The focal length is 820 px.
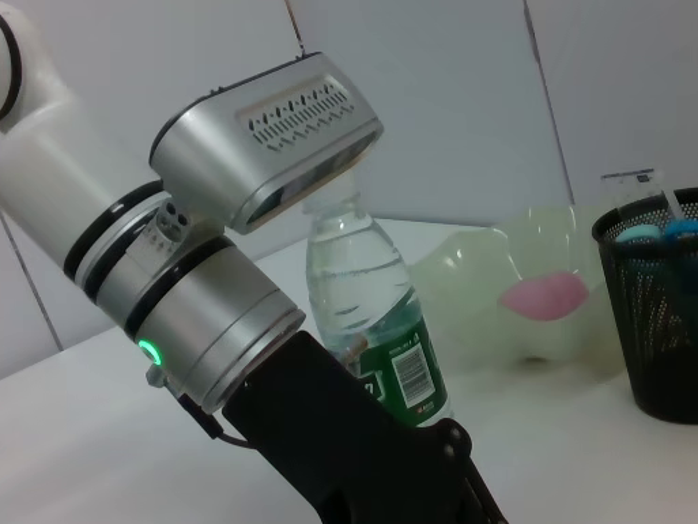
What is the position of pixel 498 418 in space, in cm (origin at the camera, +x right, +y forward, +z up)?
(9.2, 50.5, -9.6)

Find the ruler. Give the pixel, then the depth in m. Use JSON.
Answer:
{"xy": [653, 188], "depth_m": 0.406}

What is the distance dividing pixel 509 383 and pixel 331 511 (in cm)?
26.3

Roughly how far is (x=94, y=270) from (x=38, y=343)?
678 millimetres

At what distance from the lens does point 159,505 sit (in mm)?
540

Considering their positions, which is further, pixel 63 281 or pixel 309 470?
pixel 63 281

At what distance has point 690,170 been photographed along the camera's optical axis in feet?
2.102

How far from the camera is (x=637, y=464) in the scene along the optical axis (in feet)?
1.377

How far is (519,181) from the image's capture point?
0.814 metres

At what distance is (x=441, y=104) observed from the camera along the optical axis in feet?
2.831

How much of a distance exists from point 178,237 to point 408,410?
20.1 cm

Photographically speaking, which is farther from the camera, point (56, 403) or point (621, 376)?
point (56, 403)

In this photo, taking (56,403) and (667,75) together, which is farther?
(56,403)

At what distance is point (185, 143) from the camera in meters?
0.280

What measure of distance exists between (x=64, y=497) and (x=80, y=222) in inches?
13.34

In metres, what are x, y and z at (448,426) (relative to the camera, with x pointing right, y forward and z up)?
(0.038, 0.315, -0.063)

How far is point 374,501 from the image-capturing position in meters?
0.297

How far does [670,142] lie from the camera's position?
2.115ft
